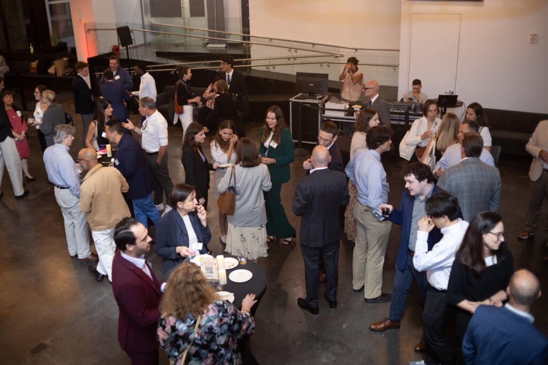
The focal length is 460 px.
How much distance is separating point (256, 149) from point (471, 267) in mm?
2287

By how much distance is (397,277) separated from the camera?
3.95 m

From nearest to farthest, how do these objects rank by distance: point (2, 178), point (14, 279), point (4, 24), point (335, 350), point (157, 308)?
point (157, 308) → point (335, 350) → point (14, 279) → point (2, 178) → point (4, 24)

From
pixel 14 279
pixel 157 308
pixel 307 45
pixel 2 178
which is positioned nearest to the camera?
pixel 157 308

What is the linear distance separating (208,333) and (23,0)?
58.2ft

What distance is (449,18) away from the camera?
872 centimetres

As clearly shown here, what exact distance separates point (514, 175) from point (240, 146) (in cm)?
539

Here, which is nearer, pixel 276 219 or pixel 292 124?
pixel 276 219

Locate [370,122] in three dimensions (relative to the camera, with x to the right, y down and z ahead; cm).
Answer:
(112, -70, 536)

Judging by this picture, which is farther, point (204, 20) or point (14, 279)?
point (204, 20)

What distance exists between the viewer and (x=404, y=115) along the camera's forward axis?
826 centimetres

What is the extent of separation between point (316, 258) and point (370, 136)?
1257mm

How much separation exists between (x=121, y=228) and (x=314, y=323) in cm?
211

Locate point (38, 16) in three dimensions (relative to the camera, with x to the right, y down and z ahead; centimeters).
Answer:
(-837, -591, 1634)

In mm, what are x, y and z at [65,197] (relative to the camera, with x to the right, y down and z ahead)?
(-2355, 175, 5199)

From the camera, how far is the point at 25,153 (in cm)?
761

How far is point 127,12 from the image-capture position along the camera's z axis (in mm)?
15258

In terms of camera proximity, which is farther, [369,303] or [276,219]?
[276,219]

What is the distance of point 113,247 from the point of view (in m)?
5.01

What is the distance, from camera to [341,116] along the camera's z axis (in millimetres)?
8383

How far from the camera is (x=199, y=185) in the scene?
5.28 meters

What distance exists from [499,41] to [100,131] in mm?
7137

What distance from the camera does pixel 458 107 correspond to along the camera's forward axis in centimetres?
864
